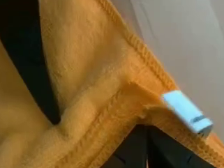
**Question:** What's the depth of the white label at <188, 115> in this frame, in cm? A rough figure will do. Answer in JSON.
**Answer:** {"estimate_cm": 11}

**Question:** How long would the white label at <188, 115> be if I held it up to a ruler, in cm? A rough figure will do. Answer in JSON.
**Answer:** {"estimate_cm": 3}

